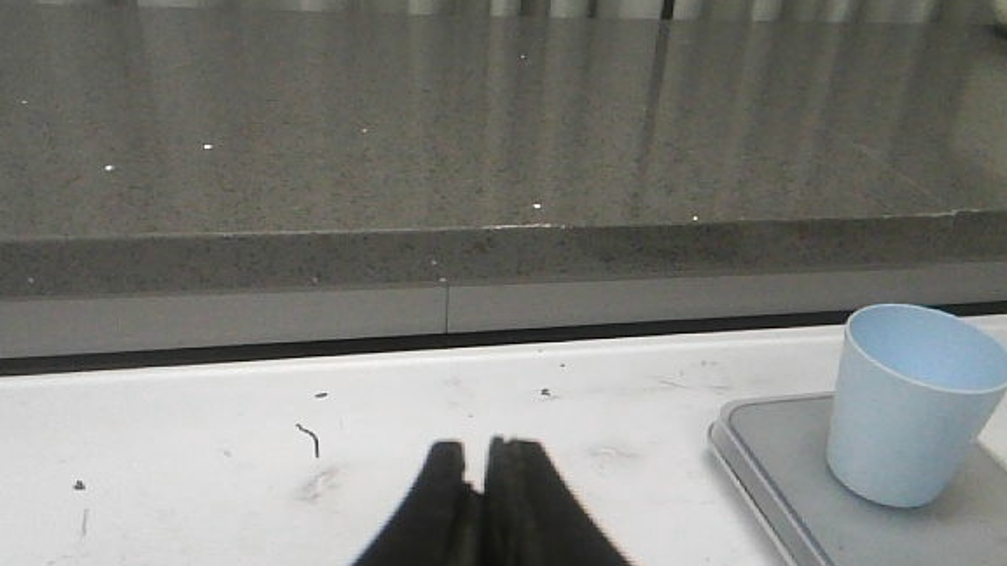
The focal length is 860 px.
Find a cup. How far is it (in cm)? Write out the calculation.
Location: (887, 451)
Edge pixels: (858, 492), (947, 314)
Span in pixels = sqrt((947 - 858)^2 + (492 - 314)^2) = 199 px
Real span: about 10.0 cm
Depth = focal length * real span / span in pixels = 860 * 10.0 / 199 = 43.2 cm
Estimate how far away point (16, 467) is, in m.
0.477
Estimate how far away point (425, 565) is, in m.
0.085
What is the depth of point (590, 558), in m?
0.086
